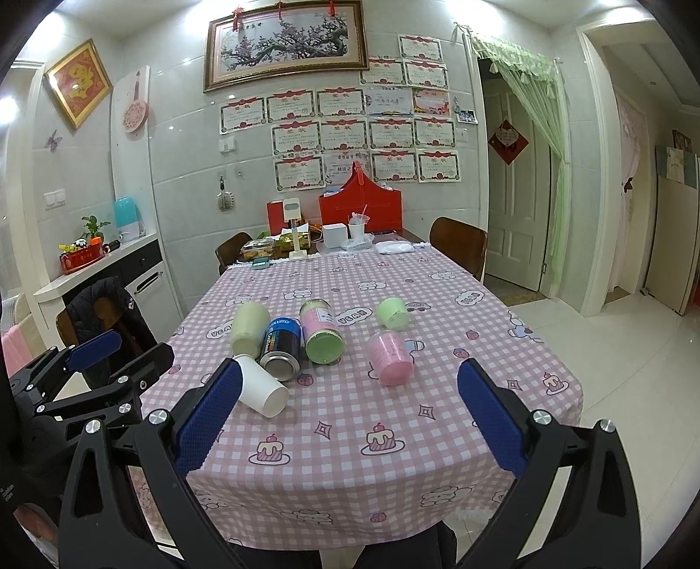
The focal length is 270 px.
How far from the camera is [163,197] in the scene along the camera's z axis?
1339 millimetres

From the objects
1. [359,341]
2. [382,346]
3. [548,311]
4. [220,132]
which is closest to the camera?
[382,346]

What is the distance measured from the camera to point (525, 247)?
209.6 centimetres

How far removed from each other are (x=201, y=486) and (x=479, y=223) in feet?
6.14

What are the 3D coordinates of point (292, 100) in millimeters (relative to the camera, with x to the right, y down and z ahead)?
(-317, -1032, 1236)

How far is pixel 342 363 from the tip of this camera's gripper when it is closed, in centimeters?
34.4

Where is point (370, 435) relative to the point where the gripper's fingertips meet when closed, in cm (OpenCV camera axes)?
(2.7, 16.0, 18.3)

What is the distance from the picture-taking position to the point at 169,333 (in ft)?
4.74

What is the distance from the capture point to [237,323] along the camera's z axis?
1.554 feet

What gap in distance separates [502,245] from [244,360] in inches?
102.33

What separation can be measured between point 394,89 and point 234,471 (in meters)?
1.74

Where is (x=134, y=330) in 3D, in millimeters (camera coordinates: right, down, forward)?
(-984, 210, 934)

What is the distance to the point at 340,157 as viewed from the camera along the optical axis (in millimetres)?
1395

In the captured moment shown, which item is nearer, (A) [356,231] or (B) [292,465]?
(B) [292,465]

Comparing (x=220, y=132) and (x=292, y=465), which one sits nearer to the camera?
(x=292, y=465)

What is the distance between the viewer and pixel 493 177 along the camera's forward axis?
85.35 inches

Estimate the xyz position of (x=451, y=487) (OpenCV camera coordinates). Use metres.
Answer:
(0.140, 0.277, 0.272)

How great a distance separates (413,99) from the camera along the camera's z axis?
4.220 feet

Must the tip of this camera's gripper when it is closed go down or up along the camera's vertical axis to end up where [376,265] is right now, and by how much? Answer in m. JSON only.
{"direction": "up", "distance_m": 0.099}

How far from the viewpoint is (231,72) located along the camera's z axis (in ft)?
3.61

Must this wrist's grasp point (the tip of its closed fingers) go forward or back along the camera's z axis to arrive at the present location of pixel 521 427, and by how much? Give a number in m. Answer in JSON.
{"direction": "back", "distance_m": 0.066}

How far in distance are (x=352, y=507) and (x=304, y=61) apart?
1802mm

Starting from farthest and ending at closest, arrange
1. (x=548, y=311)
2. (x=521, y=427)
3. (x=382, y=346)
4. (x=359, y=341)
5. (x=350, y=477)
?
(x=548, y=311) → (x=359, y=341) → (x=382, y=346) → (x=350, y=477) → (x=521, y=427)

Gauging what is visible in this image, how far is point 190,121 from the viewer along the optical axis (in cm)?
118.8

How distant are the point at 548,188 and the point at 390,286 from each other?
2.02 metres

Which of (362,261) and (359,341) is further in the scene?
(362,261)

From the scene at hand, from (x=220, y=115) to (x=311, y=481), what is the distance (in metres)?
1.70
